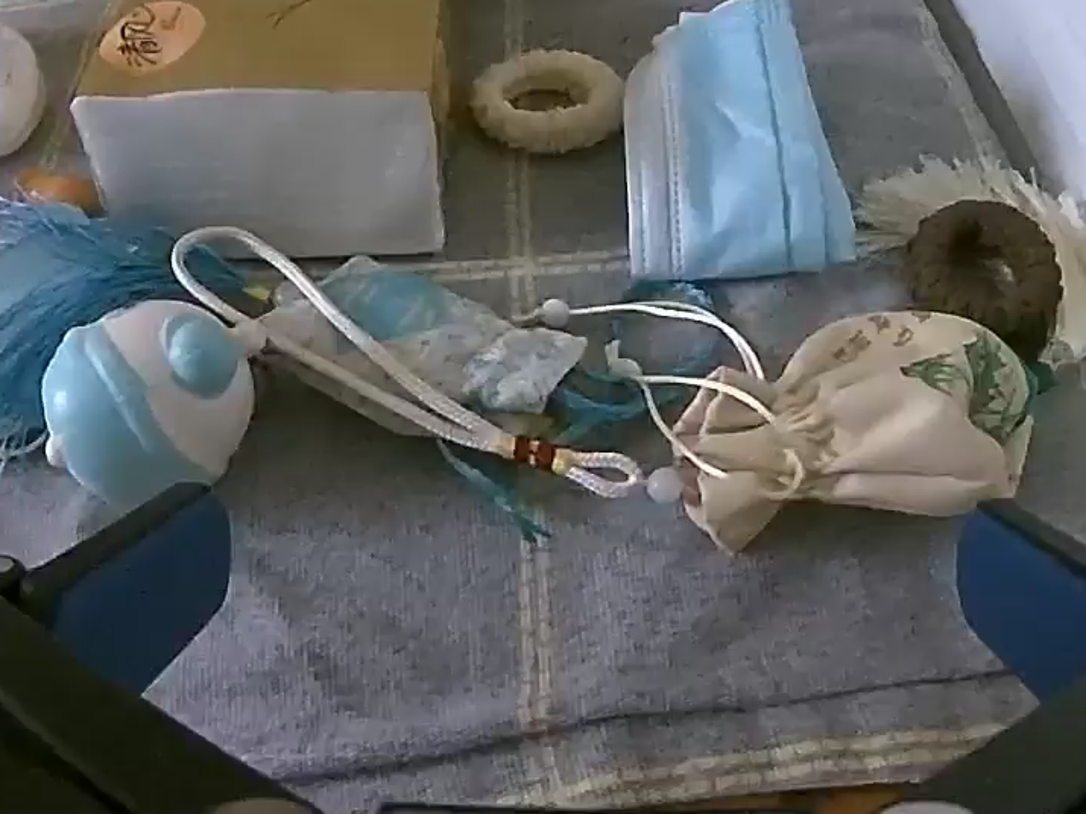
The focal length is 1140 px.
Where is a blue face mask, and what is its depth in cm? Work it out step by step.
Location: (732, 181)
Edge pixels: (625, 145), (822, 127)
Apparent size = sqrt((822 - 625)^2 + (145 - 127)^2) = 198 px
Real size: about 5.3 cm
Distance = focal length * real size / apparent size = 1140 * 5.3 / 198 = 30.5 cm
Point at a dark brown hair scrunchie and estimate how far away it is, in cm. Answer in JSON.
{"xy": [986, 263], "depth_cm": 30.2}
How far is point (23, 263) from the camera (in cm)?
26.7
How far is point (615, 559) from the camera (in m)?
0.249
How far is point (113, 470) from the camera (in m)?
0.231
